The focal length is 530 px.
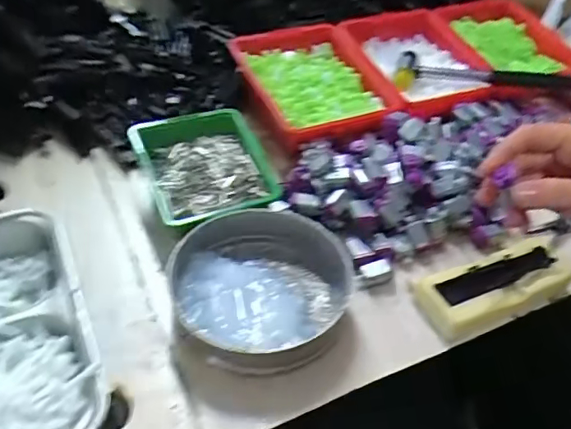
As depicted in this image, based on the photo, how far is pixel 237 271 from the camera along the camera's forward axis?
1.457ft

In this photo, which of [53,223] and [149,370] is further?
[53,223]

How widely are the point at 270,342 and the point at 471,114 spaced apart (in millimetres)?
357

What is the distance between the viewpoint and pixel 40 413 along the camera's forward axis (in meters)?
0.322

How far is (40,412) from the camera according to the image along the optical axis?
12.69 inches

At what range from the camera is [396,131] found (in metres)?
0.547

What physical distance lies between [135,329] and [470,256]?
1.000 ft

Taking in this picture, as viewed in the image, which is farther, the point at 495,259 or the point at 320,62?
the point at 320,62

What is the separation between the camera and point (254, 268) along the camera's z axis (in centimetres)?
45.8

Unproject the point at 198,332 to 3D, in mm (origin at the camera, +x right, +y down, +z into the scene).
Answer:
(-66, 89, 398)

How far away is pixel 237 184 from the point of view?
1.607 ft

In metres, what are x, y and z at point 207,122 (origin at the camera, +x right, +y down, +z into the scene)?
(-0.077, -0.091, 0.529)

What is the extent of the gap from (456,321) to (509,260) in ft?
0.292

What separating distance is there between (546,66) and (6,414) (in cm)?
73.4

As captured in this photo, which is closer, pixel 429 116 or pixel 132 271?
pixel 132 271

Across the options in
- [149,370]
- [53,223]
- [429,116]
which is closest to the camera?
[149,370]

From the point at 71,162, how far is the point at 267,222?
23.9 centimetres

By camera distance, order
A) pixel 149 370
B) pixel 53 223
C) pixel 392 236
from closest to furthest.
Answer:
pixel 149 370, pixel 53 223, pixel 392 236

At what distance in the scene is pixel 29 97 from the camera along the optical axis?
1.826ft

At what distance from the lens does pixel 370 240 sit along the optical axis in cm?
48.5

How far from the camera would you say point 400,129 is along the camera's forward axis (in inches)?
21.39

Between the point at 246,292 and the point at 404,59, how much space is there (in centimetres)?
39.0

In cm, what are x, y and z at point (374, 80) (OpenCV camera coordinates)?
(10.4, -15.8, 63.0)
